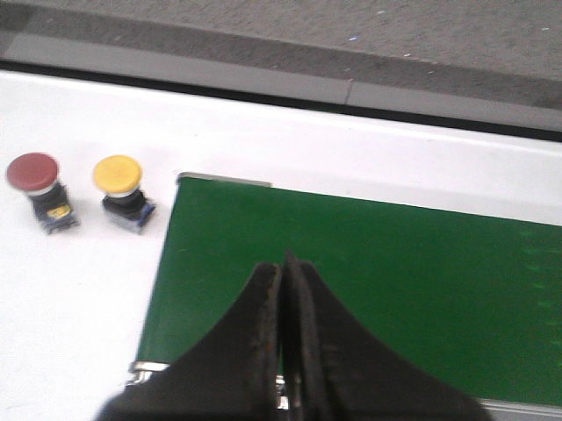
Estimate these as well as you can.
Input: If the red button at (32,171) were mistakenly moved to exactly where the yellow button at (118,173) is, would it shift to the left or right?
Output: Right.
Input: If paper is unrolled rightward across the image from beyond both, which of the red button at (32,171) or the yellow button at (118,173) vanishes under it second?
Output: The yellow button.
